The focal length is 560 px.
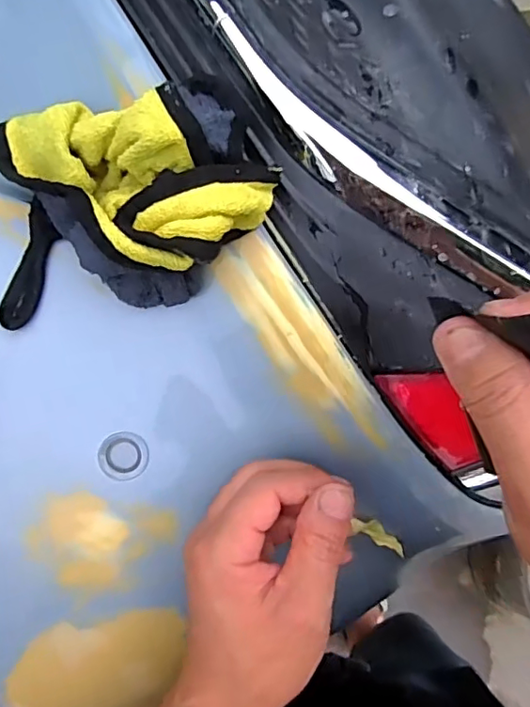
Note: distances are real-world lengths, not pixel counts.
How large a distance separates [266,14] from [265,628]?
28.1 centimetres

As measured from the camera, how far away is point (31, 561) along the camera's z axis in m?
0.278

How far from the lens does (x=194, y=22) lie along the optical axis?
270 millimetres

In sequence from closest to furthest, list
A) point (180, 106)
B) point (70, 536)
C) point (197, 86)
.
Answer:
point (180, 106) → point (197, 86) → point (70, 536)

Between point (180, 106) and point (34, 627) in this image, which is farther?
point (34, 627)

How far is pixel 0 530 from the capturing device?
10.76 inches

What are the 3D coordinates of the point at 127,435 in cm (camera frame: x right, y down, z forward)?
(-7.2, 4.3, 28.6)

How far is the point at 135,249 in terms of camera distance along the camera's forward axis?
0.734ft

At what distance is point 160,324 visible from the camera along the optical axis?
10.87 inches

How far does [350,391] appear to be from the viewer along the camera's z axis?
0.908 feet

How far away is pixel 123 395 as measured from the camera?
0.283 meters

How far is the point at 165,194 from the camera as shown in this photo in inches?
8.85

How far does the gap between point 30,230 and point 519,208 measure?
256mm

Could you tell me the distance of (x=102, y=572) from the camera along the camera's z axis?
29.1 cm

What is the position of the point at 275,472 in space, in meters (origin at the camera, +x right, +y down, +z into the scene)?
(0.004, 0.055, 0.258)

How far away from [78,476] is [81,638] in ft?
0.313

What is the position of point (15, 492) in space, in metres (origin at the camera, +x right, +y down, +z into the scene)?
(-0.127, 0.071, 0.275)

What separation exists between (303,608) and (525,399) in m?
0.131

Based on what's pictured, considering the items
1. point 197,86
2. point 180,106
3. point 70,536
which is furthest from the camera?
point 70,536

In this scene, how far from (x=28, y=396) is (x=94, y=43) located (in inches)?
6.95

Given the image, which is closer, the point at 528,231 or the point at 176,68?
the point at 176,68

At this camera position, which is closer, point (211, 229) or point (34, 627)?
point (211, 229)

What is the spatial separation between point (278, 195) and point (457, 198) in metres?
0.093
